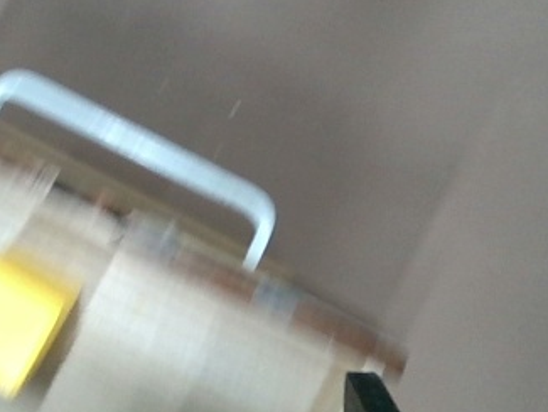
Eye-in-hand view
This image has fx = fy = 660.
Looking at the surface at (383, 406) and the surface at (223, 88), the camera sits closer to the surface at (383, 406).
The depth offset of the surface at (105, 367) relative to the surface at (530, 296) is -14.4 centimetres.
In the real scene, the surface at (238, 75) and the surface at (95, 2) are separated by 11.9 centimetres, point to point.
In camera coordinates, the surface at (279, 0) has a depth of 46.9 centimetres.
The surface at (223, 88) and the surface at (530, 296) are 27.0 centimetres apart.
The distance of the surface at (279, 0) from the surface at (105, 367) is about 27.9 centimetres.
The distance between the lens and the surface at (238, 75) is 47.4 centimetres.
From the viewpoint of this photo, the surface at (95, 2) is 46.1 centimetres away.
